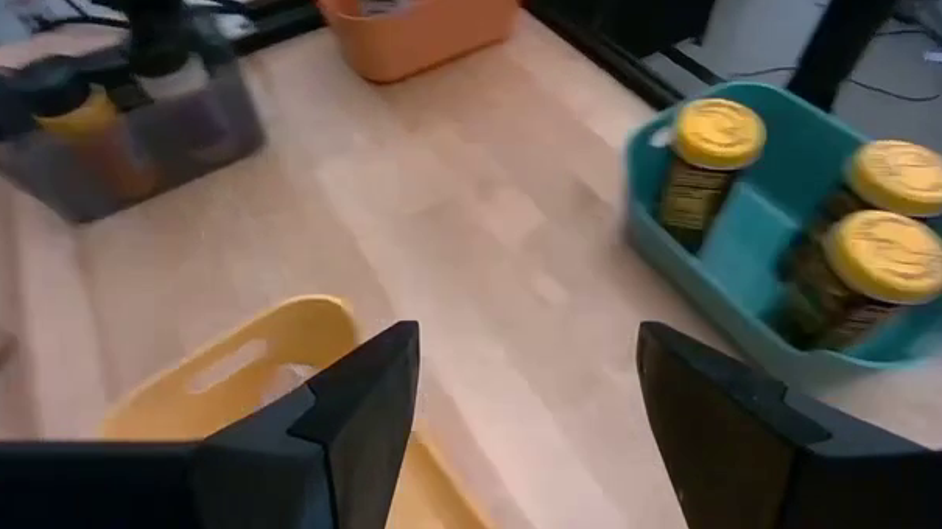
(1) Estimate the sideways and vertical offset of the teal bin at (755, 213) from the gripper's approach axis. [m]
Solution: right by 0.204; down by 0.054
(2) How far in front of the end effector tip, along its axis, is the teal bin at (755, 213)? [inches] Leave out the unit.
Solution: 11.2
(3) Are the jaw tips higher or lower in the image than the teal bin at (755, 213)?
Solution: lower
